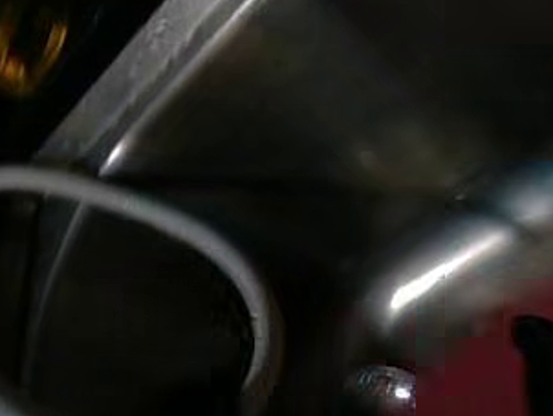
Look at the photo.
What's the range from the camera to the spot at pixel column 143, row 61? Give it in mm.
331
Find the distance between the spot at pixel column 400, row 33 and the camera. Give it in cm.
31.2
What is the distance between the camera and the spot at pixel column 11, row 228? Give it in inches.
15.1
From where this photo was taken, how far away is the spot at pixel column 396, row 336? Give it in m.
0.417
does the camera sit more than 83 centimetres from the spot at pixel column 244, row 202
Nope.
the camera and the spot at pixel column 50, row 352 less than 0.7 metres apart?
Yep.
